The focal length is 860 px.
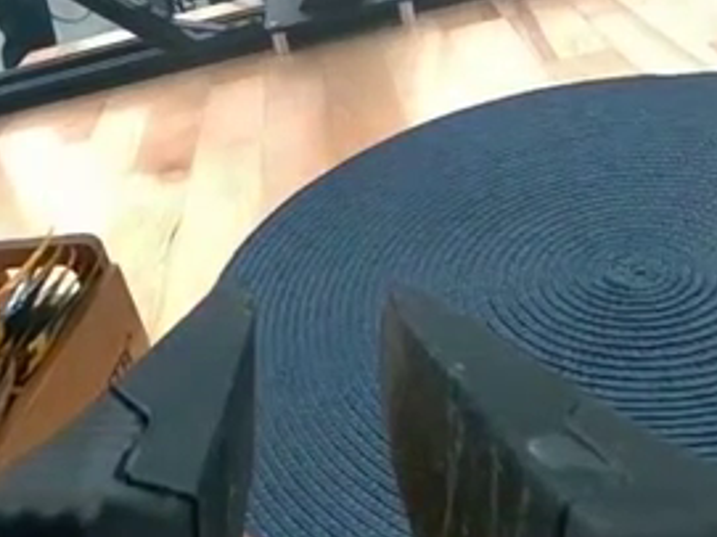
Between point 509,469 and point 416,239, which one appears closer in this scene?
point 509,469

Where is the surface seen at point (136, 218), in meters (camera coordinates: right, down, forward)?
(-0.136, -0.031, 0.511)

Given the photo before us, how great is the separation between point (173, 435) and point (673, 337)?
298 mm

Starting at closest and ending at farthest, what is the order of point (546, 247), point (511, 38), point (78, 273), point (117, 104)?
point (78, 273), point (546, 247), point (511, 38), point (117, 104)

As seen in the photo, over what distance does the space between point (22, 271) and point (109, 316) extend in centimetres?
4.1

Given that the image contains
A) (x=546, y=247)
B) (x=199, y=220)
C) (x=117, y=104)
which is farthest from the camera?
(x=117, y=104)

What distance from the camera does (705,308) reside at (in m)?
0.35

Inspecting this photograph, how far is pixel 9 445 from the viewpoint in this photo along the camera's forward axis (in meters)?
0.28

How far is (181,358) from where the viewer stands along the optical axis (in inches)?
3.32

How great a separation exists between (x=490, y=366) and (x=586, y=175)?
1.235 ft

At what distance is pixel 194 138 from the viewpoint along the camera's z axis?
1.947ft

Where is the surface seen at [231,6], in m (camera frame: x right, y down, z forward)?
(-0.118, -0.244, 0.774)

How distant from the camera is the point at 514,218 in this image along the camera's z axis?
0.43 metres

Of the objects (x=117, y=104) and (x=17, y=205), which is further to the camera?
(x=117, y=104)

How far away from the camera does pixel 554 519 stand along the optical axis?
0.208 feet

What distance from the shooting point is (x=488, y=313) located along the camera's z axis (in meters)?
0.37

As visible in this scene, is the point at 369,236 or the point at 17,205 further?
the point at 17,205

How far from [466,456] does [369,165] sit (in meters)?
0.43

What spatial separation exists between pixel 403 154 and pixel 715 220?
0.17 m

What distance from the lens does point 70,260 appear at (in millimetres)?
358

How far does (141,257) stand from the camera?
1.539 ft

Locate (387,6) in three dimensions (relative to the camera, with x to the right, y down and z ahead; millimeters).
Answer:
(23, -215, 701)
